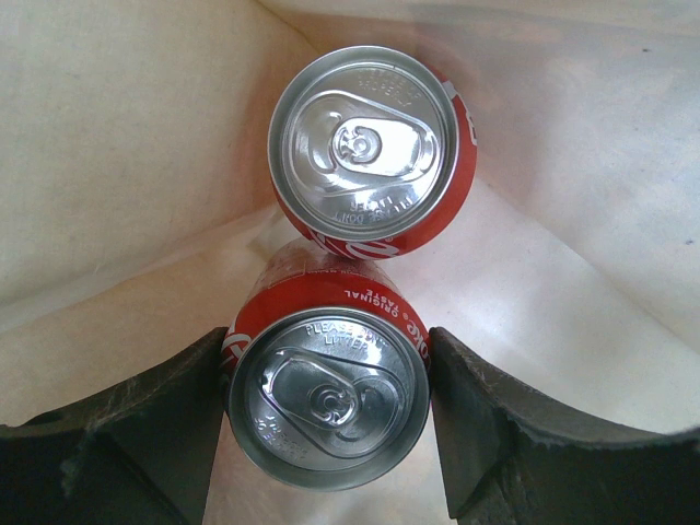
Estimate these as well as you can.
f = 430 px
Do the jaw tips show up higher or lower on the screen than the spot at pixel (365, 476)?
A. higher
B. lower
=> A.
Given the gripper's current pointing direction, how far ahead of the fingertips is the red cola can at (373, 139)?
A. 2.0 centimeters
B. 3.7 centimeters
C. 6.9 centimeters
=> A.
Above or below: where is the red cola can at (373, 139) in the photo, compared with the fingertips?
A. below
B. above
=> B.
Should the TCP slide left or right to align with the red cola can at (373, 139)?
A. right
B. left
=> A.
